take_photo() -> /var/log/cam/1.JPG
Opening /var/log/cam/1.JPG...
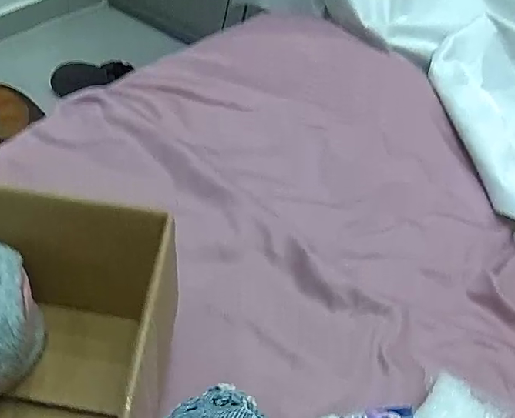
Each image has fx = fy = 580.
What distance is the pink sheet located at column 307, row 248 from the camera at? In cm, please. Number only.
39.5
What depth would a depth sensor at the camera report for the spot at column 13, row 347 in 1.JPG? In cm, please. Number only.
25.8
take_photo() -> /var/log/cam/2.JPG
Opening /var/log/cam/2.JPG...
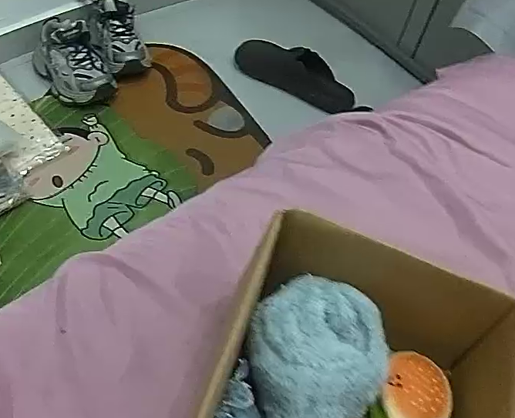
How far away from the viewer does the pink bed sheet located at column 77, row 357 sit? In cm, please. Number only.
32.5
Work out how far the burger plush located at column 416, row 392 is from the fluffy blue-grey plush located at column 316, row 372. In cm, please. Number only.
7.5
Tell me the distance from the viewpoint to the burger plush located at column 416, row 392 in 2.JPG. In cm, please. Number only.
31.3
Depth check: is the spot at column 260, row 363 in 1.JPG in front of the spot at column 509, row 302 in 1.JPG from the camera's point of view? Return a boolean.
True
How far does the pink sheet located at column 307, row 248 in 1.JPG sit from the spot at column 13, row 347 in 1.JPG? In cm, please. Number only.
20.9
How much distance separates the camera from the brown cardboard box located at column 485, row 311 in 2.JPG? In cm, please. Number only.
31.5
